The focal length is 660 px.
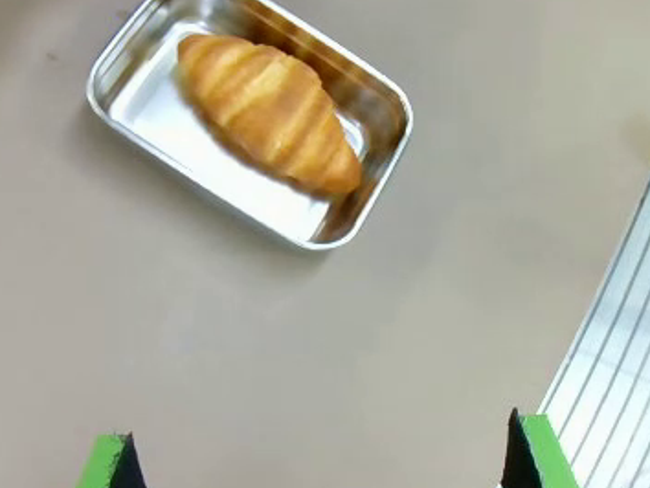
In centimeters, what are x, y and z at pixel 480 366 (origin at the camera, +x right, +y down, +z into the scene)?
(11.2, 8.8, 46.3)

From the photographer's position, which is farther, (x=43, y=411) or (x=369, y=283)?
(x=369, y=283)

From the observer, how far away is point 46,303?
0.386 meters

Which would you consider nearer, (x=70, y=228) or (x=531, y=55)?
(x=70, y=228)

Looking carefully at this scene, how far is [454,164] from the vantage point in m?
0.492

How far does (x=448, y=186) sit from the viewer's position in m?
0.486

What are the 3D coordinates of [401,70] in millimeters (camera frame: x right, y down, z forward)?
(58, -133, 495)

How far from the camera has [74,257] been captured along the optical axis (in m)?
0.397

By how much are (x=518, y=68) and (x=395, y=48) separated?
0.373 ft

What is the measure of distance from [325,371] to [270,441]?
0.059 meters

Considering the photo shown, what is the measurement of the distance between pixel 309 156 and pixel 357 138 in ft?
0.175

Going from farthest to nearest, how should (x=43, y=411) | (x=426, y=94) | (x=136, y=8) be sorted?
(x=426, y=94)
(x=136, y=8)
(x=43, y=411)

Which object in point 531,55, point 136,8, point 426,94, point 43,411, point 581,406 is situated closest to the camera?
point 43,411

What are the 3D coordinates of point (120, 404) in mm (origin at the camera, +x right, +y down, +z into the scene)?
(-126, 98, 387)

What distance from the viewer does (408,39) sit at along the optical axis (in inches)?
19.82

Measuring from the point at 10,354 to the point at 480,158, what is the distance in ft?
1.191

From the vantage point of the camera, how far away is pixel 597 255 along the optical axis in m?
0.516

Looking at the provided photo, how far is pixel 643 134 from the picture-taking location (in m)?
0.563

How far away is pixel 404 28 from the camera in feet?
1.657

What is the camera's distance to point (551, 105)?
1.752 ft

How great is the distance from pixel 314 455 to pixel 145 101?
0.261m

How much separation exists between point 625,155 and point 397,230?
24.3 centimetres

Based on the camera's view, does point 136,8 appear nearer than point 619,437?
Yes
